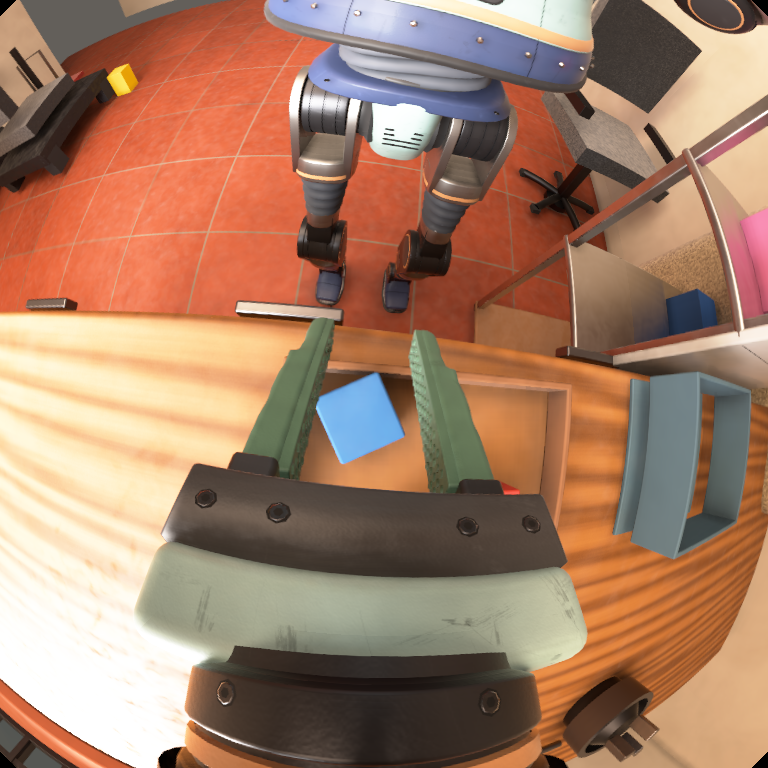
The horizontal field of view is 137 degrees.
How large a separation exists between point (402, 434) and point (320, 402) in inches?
2.12

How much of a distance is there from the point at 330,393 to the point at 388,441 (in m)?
0.046

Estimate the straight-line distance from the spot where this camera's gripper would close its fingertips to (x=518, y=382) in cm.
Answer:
12.0

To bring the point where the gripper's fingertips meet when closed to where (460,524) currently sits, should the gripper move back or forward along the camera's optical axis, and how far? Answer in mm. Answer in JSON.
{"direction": "back", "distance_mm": 108}

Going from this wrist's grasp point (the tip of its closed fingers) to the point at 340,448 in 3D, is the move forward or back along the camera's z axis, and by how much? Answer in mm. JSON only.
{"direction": "forward", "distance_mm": 24}

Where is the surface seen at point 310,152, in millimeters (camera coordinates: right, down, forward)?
(-132, -416, 461)

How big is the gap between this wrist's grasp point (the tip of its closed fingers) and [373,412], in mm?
50

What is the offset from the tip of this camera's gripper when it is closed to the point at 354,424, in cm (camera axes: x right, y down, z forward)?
(-1.2, 4.8, 2.6)

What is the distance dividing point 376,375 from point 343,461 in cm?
5.6

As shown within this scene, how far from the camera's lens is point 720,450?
0.261 metres

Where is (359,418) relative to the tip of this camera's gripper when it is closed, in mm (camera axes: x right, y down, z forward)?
(-9, 45, 27)

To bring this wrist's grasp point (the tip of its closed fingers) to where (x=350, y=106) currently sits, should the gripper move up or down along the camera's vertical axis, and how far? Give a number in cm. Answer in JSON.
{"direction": "up", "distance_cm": 39.4}

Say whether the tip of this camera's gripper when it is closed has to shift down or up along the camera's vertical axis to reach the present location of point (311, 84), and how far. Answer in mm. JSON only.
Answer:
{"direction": "up", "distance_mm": 431}

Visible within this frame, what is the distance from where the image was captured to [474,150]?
0.421 meters

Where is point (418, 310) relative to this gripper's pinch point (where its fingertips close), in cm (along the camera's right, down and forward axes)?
(14.0, -26.3, 105.7)

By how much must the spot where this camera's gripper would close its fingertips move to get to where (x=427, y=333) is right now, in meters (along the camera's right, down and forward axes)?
(0.028, -0.002, -0.007)

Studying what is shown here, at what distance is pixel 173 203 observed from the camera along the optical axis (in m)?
1.103

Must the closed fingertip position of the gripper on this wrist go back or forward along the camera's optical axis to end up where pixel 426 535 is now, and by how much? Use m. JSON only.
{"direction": "back", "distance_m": 0.111}

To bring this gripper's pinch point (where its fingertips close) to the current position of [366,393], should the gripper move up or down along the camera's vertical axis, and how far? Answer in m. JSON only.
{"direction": "down", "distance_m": 0.030}

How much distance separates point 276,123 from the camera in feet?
3.925
